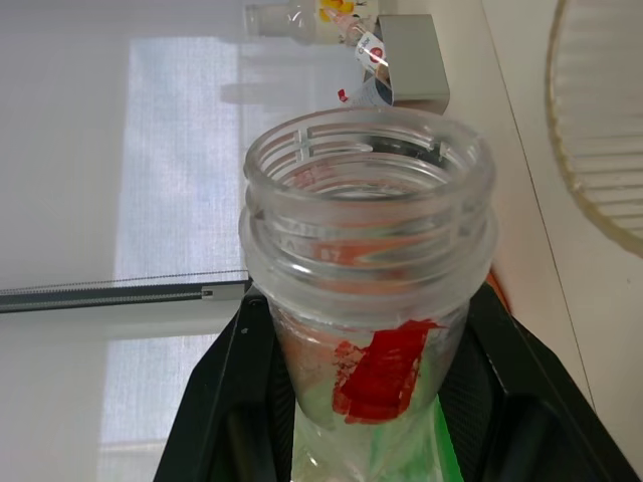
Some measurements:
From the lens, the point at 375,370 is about 61 mm away.
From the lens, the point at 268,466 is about 63 mm away.
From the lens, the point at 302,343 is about 64 mm away.
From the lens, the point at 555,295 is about 232 mm away.
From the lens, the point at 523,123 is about 250 mm away.
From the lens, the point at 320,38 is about 505 mm away.
